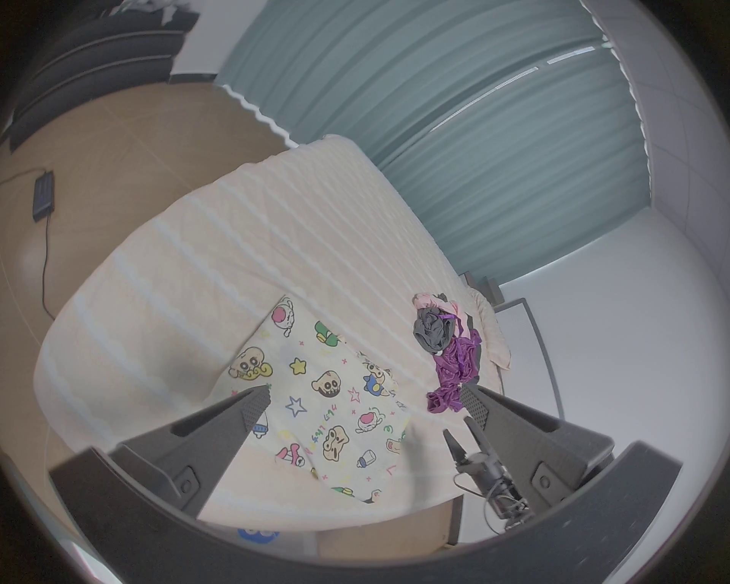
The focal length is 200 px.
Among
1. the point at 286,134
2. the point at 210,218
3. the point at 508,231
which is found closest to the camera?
the point at 210,218

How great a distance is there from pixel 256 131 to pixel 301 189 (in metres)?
1.249

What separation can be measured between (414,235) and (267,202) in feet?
2.657

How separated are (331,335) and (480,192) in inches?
65.20

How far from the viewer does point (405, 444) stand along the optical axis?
0.358 metres

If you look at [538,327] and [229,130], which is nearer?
[229,130]

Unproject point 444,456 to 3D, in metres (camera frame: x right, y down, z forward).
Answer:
(0.230, 0.475, 0.439)

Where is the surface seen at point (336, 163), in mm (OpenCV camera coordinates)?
(-111, -501, 683)

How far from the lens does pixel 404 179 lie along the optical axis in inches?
54.32

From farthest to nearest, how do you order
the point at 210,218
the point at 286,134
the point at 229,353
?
the point at 286,134 → the point at 210,218 → the point at 229,353

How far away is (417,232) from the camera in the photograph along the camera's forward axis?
1088 millimetres

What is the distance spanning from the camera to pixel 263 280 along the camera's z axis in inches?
11.39

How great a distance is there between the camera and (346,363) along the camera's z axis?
0.299 metres

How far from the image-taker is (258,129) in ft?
3.568

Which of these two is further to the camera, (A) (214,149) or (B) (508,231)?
(B) (508,231)

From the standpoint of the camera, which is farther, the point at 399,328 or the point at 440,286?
the point at 440,286

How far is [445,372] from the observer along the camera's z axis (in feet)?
1.956

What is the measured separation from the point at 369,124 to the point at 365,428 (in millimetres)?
1660

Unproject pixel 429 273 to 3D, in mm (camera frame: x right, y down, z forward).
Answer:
(318, -90, 933)

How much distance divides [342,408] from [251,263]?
26.0 cm

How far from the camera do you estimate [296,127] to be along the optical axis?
48.16 inches

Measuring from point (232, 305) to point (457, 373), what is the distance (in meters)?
0.684

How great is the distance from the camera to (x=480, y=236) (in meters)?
1.607
